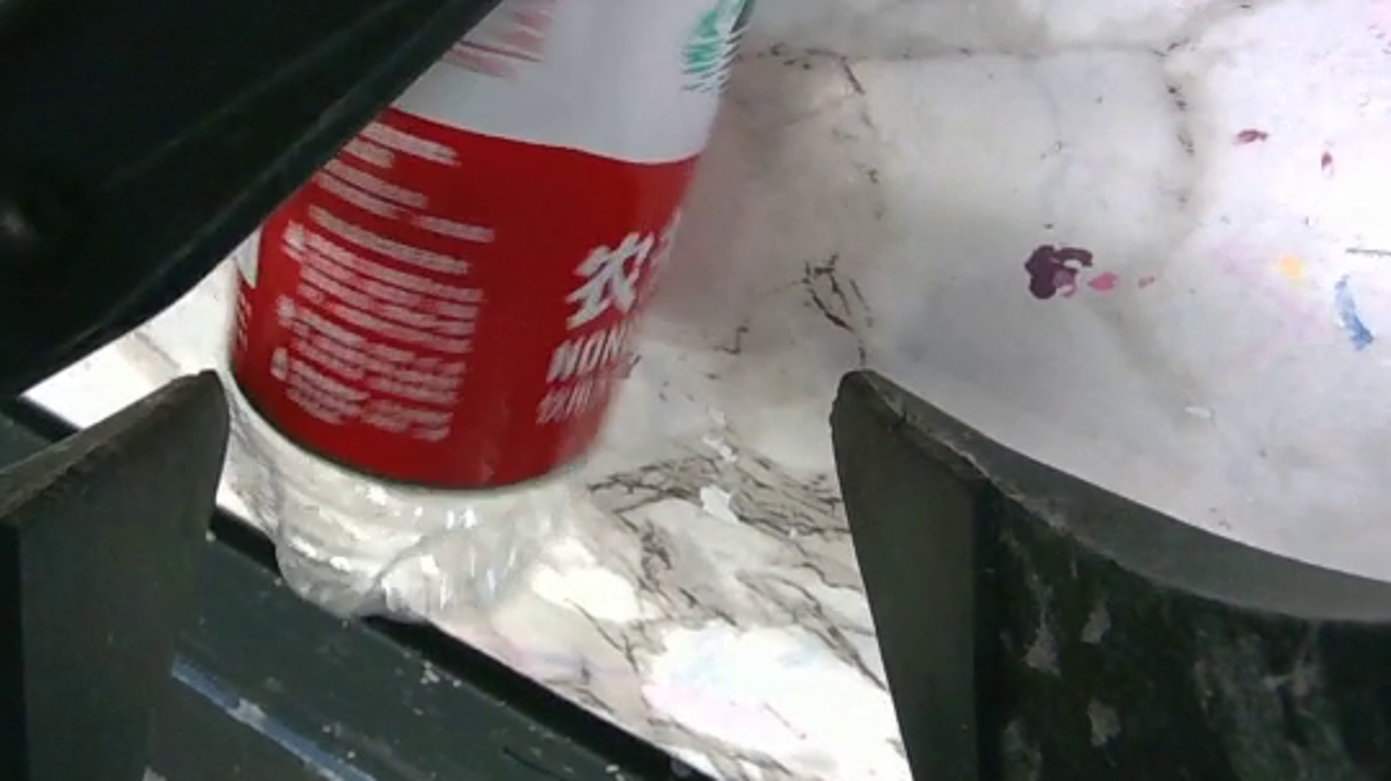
Q: Let's figure out how wide the red label at (439,310) is. Measure in cm. Leave out the unit.
A: 4.8
